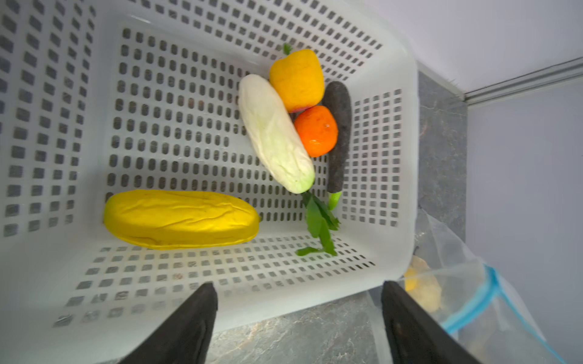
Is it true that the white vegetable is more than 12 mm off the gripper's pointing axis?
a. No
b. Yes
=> b
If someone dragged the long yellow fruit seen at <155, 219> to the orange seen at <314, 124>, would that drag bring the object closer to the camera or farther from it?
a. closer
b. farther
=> b
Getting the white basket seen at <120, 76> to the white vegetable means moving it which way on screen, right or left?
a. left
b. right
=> b
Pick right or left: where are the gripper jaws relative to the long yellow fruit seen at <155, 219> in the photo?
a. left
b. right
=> b
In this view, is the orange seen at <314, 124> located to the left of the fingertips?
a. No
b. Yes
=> a
